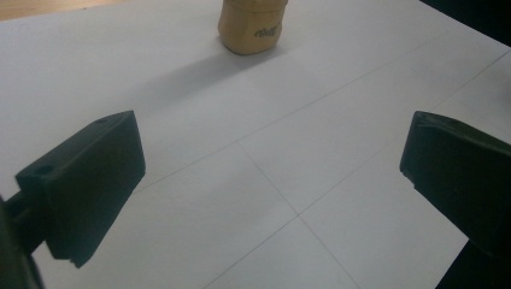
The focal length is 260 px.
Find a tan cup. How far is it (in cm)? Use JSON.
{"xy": [251, 18], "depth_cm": 30.6}
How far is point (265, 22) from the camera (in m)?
0.315
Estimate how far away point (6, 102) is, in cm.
24.7
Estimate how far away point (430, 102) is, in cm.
34.9
